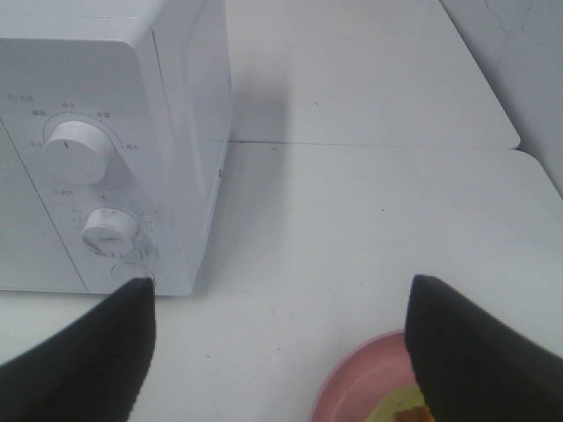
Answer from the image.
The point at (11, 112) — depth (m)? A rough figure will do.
Approximately 0.26 m.

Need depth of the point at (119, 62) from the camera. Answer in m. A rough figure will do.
That's 0.24 m.

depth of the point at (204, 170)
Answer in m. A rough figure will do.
0.42 m.

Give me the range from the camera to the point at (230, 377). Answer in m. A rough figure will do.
Depth: 0.36 m.

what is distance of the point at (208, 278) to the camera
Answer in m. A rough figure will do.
0.43 m or so.

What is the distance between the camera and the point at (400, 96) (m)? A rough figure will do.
The camera is 0.67 m from the point at (400, 96).

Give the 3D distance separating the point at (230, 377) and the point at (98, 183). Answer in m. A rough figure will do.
Estimated: 0.19 m.

